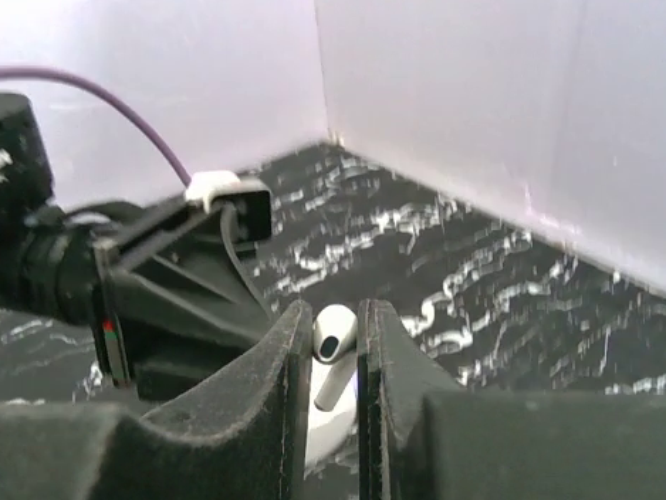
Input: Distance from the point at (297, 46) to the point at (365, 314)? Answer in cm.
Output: around 74.5 centimeters
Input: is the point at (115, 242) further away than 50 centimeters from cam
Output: nope
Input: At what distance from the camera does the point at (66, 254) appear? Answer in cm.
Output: around 29.3 centimeters
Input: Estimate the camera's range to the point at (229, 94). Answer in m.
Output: around 0.771 meters
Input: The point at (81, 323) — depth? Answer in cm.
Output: around 29.9 centimeters
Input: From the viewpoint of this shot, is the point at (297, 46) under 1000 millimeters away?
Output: yep
